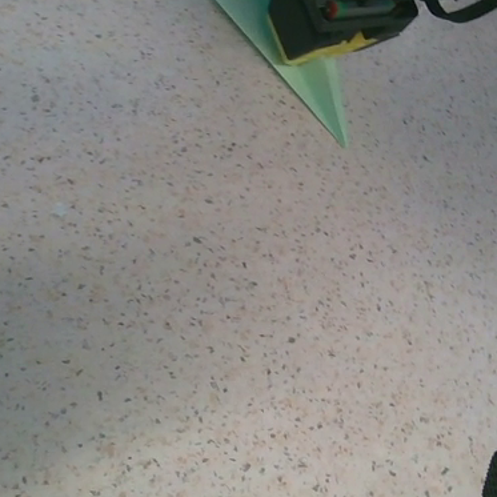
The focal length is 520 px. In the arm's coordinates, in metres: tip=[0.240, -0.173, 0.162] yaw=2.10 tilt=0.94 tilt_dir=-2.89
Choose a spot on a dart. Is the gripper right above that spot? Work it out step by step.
Dart: pixel (304, 73)
Where the gripper would land: (115, 491)
Gap right in the picture ≈ 0.102 m
Gap up in the picture ≈ 0.269 m
Picture right, in the arm's axes = (cos(yaw), sin(yaw)) = (cos(2.10), sin(2.10)) = (-0.505, 0.863)
Picture up, in the arm's axes = (-sin(yaw), cos(yaw)) = (-0.863, -0.505)
Move = gap right × picture right + gap up × picture up = 0.102 × (-0.505, 0.863) + 0.269 × (-0.863, -0.505) = (-0.284, -0.048) m
Goal = tip + move = (0.240, -0.173) + (-0.284, -0.048) = (-0.044, -0.221) m
Distance to move = √((-0.284)² + (-0.048)²) = 0.288 m
Lined up (within 0.02 m)? 0.288 ≥ 0.02, so no
